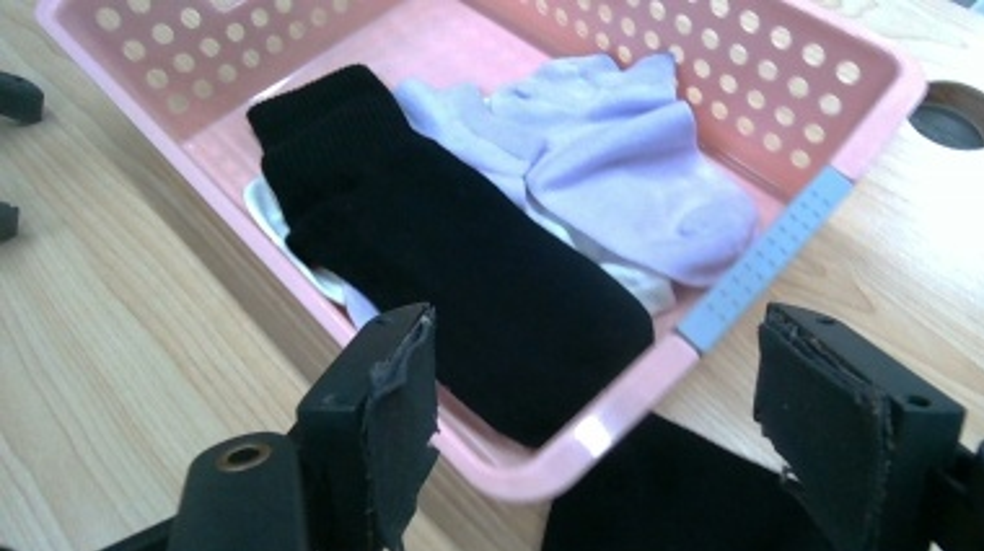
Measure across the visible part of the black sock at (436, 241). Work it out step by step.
Physical size ≈ 7.1 cm
Edges: (381, 306), (488, 183)
Apparent size = sqrt((488 - 381)^2 + (306 - 183)^2) = 163 px
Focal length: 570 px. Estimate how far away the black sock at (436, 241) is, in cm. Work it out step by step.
Depth = focal length * physical size / apparent size = 570 * 7.1 / 163 = 24.8 cm
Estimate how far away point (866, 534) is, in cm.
7.2
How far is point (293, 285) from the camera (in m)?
0.164
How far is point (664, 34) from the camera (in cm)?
26.3
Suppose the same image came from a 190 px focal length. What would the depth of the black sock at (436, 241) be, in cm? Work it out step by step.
Depth = focal length * physical size / apparent size = 190 * 7.1 / 163 = 8.3 cm
